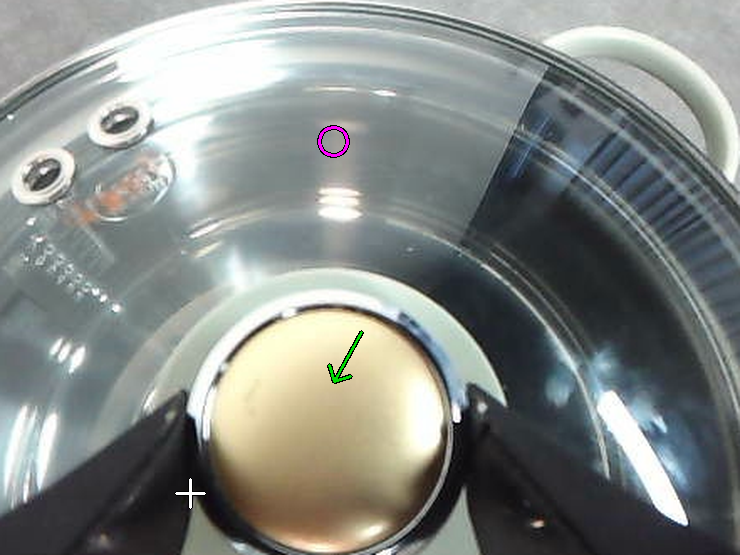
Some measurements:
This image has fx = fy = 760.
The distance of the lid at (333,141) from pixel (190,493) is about four inches.
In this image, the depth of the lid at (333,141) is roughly eight inches.
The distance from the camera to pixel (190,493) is five inches.
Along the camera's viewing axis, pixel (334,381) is four inches out.
